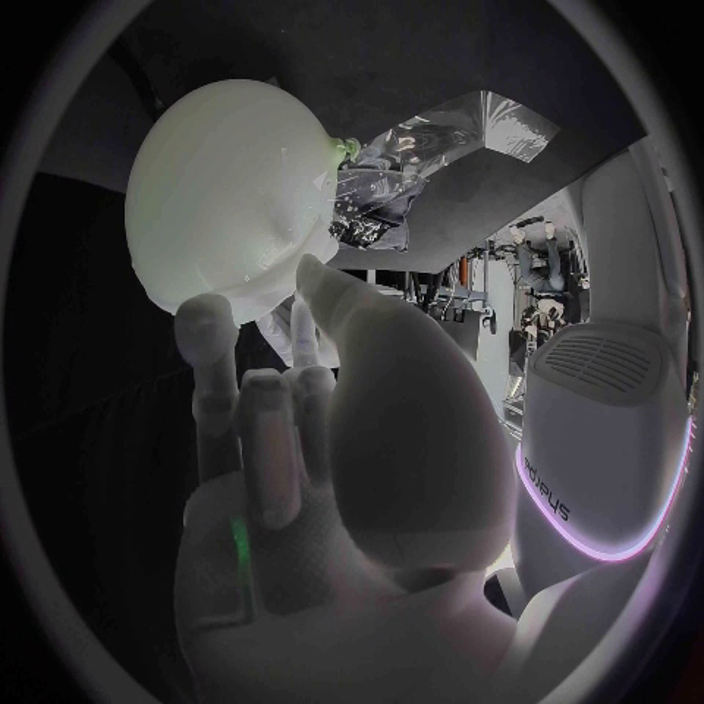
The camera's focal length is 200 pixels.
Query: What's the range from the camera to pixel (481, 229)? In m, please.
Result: roughly 0.303 m
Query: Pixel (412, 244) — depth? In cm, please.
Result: roughly 44.1 cm
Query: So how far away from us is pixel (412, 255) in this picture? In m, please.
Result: roughly 0.518 m
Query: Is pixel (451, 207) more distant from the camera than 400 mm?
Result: nope
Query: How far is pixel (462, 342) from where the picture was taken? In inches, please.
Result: roughly 54.7 in
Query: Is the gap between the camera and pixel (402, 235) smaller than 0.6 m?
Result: yep
